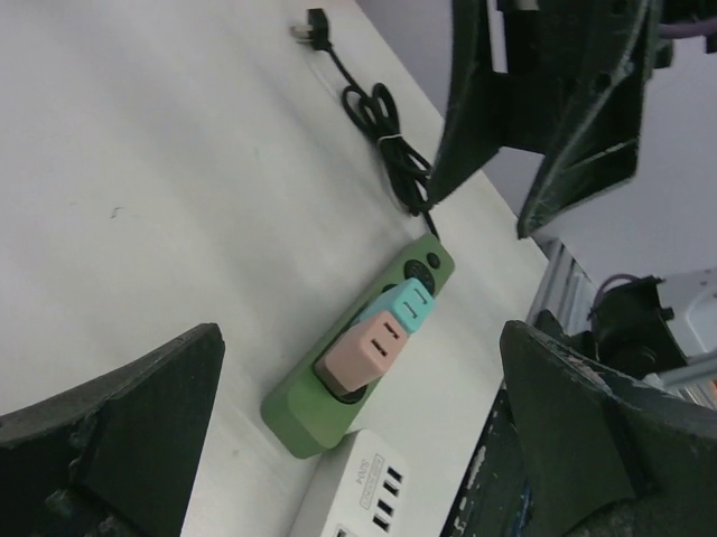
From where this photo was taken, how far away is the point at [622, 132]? The point at [622, 132] sits about 0.251 meters away.
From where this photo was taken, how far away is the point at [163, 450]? The point at [163, 450] sits about 0.105 meters away.
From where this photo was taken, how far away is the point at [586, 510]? The point at [586, 510] sits about 0.090 meters away.
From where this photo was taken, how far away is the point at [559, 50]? The point at [559, 50] sits about 0.260 meters away.
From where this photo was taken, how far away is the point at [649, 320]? The point at [649, 320] sits about 0.425 meters away.
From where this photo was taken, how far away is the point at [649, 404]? The point at [649, 404] sits about 0.082 meters away.
